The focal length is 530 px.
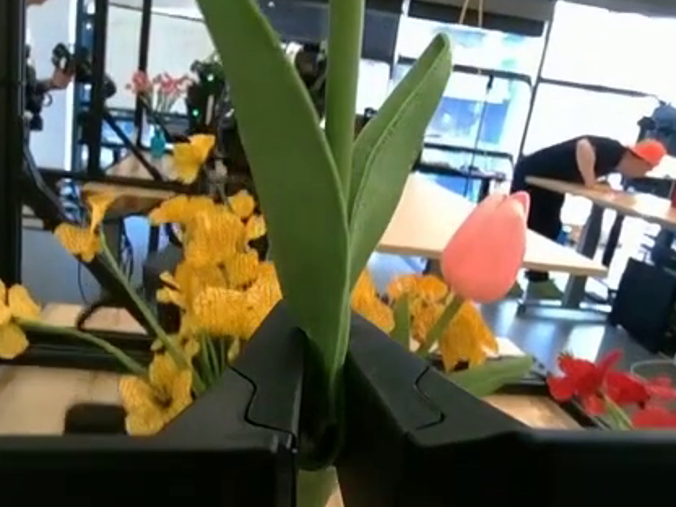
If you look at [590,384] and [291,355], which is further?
[590,384]

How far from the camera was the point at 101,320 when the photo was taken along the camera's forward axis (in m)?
0.722

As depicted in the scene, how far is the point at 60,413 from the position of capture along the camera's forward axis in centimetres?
53.6

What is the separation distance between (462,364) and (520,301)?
3695mm

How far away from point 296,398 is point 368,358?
0.017 meters

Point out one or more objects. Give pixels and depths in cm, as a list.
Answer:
- long leaves (273, 145): 8.2 cm

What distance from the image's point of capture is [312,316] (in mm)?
90

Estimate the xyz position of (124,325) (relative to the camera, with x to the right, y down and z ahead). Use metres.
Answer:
(-0.301, 0.102, 0.713)

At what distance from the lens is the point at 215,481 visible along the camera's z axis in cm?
3.4

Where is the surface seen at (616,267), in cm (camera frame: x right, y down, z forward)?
(181.9, 8.6, 373.1)

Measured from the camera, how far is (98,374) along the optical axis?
0.620 metres

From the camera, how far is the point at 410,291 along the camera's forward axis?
233mm

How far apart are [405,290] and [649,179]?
4.129 metres

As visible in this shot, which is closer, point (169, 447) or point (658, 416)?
point (169, 447)

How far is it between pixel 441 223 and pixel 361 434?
1.846m

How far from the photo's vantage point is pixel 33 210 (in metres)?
0.554

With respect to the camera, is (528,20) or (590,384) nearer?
(590,384)

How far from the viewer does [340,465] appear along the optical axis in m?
0.091
